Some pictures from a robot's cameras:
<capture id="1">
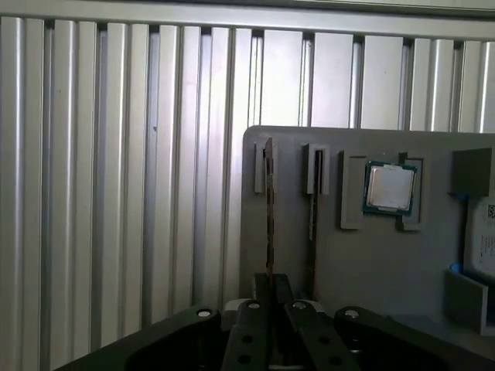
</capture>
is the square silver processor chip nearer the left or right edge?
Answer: Right.
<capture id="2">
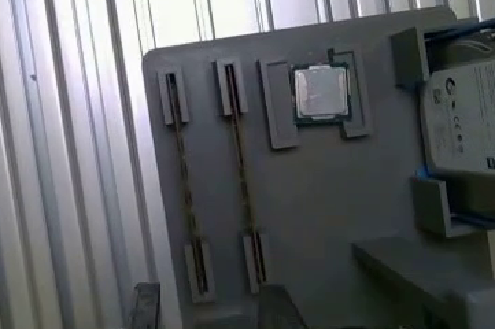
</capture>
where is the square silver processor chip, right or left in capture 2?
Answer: Right.
